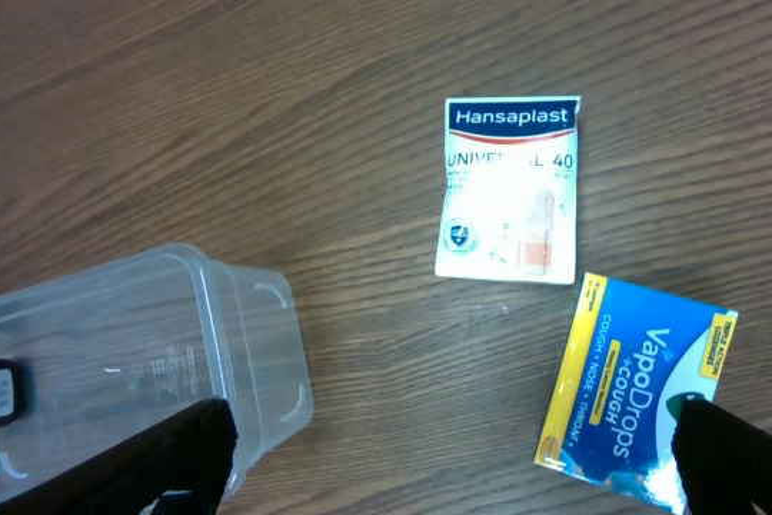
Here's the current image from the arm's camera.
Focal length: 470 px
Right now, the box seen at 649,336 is 188 mm from the gripper tips.
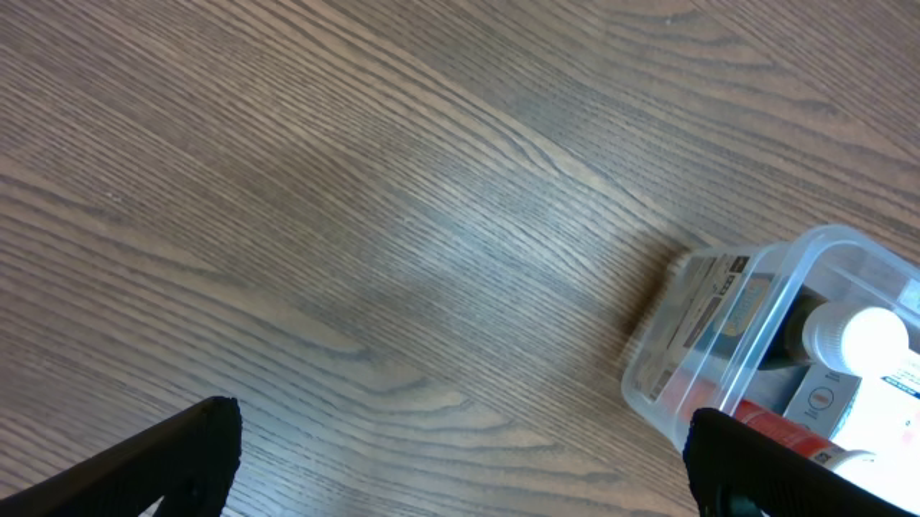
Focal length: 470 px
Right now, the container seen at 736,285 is 192 mm from the gripper tips.
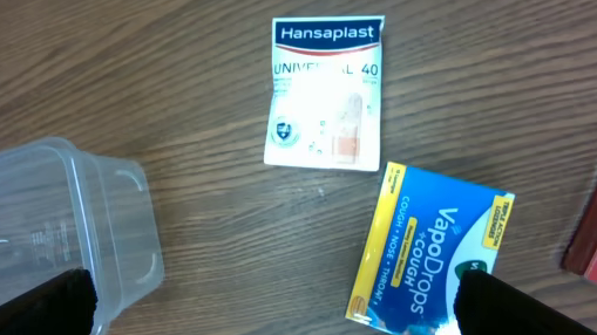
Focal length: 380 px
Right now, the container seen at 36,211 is 339 mm from the gripper tips.
